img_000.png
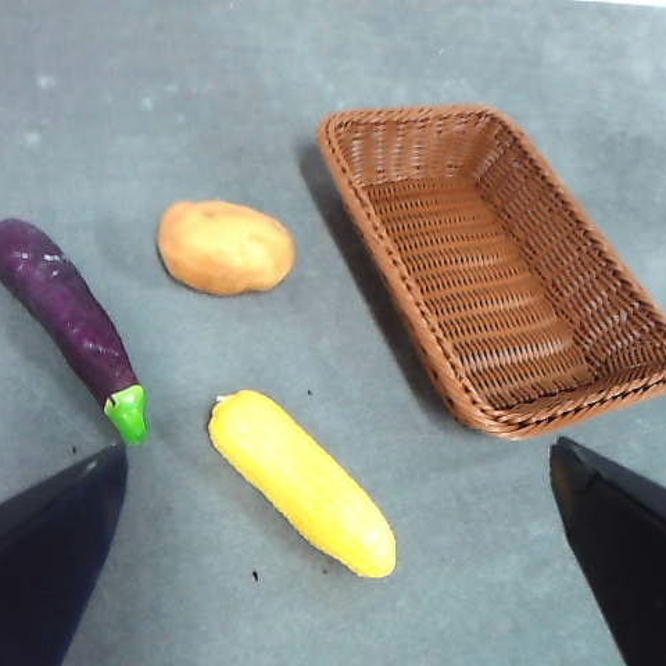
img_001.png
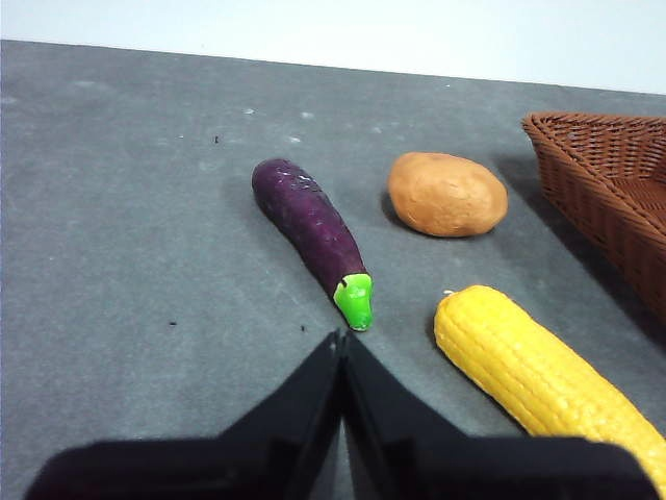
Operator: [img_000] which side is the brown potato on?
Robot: left
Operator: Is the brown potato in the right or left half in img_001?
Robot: right
